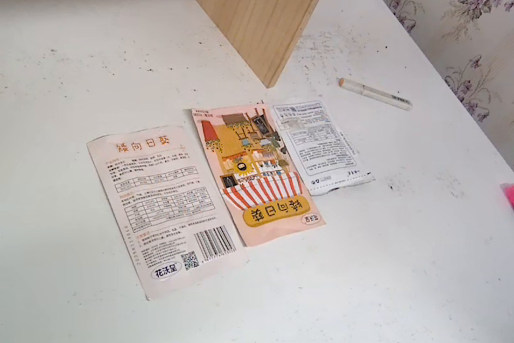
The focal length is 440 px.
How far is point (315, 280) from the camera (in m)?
0.476
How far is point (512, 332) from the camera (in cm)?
54.6
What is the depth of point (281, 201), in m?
0.510
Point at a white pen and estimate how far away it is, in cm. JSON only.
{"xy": [354, 87], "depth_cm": 68.0}
